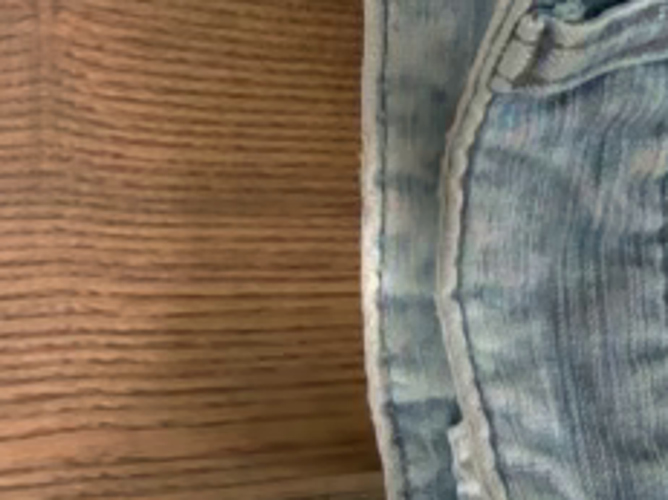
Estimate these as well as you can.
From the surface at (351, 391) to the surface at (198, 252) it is 3.9 cm.
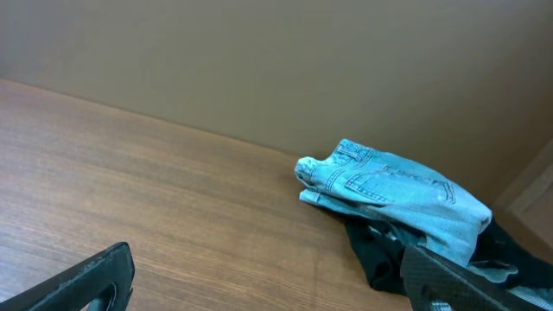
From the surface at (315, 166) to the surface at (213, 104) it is 27.3 cm.
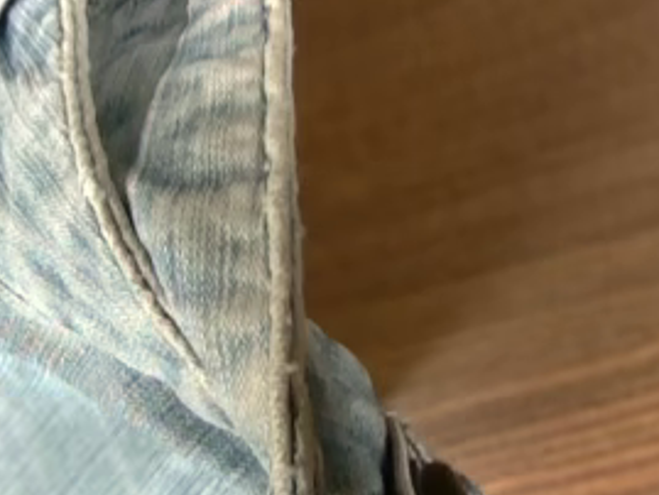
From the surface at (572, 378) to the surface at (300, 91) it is 10.0 cm.
